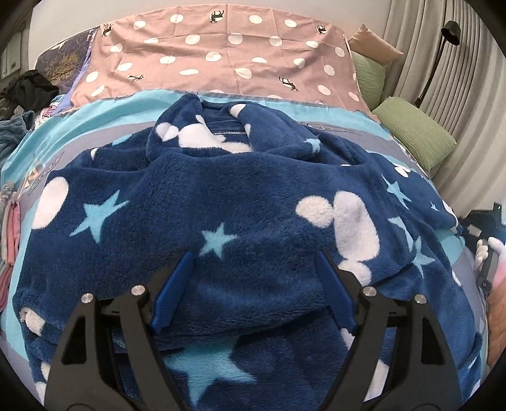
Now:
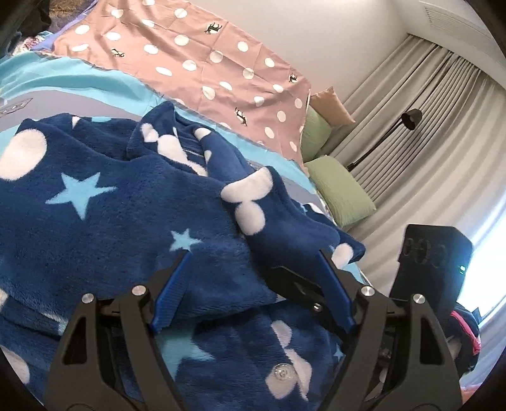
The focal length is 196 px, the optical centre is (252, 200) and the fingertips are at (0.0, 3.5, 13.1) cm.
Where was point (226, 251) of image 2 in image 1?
[268, 243]
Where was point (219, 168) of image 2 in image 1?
[261, 138]
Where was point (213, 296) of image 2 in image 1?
[247, 304]
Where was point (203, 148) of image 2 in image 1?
[242, 124]
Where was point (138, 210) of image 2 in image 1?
[155, 218]
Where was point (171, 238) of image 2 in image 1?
[202, 240]
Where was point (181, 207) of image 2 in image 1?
[210, 199]
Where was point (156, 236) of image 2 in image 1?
[183, 242]
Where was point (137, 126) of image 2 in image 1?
[152, 130]
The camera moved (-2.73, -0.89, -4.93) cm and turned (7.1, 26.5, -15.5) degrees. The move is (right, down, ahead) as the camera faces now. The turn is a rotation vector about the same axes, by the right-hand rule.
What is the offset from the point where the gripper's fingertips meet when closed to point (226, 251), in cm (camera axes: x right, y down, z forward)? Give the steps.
Match in image 1: (268, 243)
Lens distortion: small
Without the rotation = (268, 243) rotated by (-7.1, -26.5, 15.5) degrees = (155, 264)
Parallax in x = 155 - 226 = -71 px
Pixels from centre = 155 - 252 = -97 px
Depth = (focal length · move right - pixels from centre · move ahead) / parallax = (196 · (-2.73) - (-97) · (-4.93)) / (-71) = (-535.08 - 478.21) / (-71) = -1013.29 / (-71) = 14.3 cm
Right of the camera ≈ -2.0 cm
Down from the camera ≈ 3.8 cm
Offset = (right, down, depth) - fingertips = (-2.0, 3.8, 14.3) - (0.0, 3.5, 13.1) = (-2.0, 0.3, 1.2) cm
Would closing now pinch that exact spot? maybe
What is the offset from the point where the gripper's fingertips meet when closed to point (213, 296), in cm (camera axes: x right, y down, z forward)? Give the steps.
Match in image 1: (247, 304)
Lens distortion: noticeable, but triangulation still works here
Without the rotation = (247, 304) rotated by (-7.1, -26.5, 15.5) degrees = (102, 340)
Parallax in x = 102 - 213 = -111 px
Pixels from centre = 102 - 252 = -150 px
Depth = (focal length · move right - pixels from centre · move ahead) / parallax = (196 · (-2.73) - (-150) · (-4.93)) / (-111) = (-535.08 - 739.5) / (-111) = -1274.58 / (-111) = 11.5 cm
Right of the camera ≈ -2.6 cm
Down from the camera ≈ 6.3 cm
Offset = (right, down, depth) - fingertips = (-2.6, 6.3, 11.5) - (0.0, 3.5, 13.1) = (-2.6, 2.8, -1.6) cm
Would closing now pinch that exact spot? no
